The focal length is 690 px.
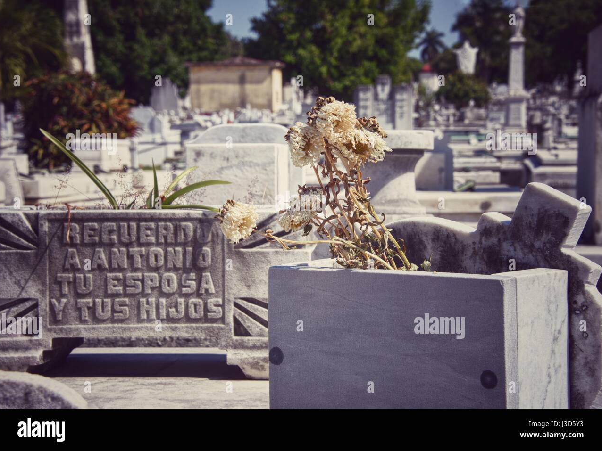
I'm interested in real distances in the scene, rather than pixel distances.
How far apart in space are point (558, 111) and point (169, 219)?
1587 inches

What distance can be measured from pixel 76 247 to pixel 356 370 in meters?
2.49

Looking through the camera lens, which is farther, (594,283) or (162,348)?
(162,348)

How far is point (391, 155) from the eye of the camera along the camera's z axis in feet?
20.3

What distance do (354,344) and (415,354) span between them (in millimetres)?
267

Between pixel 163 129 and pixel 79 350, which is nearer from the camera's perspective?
pixel 79 350

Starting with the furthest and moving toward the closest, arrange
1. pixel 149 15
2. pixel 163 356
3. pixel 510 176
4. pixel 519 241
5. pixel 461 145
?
pixel 149 15, pixel 461 145, pixel 510 176, pixel 163 356, pixel 519 241

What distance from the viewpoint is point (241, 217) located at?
10.1 ft

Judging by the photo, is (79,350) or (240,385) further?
(79,350)

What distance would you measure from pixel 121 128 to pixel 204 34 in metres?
33.7

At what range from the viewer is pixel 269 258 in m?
4.64

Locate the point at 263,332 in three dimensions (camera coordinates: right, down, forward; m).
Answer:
(-0.25, 0.72, 4.69)

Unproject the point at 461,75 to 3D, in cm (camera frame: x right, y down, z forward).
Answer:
(1063, -996, 4579)

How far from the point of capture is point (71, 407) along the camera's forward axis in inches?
96.3

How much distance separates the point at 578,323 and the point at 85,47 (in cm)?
4364

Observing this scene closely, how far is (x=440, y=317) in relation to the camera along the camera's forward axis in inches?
106

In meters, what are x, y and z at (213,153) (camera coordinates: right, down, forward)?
(-0.77, -0.63, 6.05)

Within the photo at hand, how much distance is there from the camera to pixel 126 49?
1754 inches

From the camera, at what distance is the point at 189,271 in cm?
460

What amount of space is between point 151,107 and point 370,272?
3900 centimetres

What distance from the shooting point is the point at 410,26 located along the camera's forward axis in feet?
165

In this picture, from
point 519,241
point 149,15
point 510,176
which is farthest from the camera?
point 149,15

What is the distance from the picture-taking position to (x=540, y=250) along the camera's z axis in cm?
305
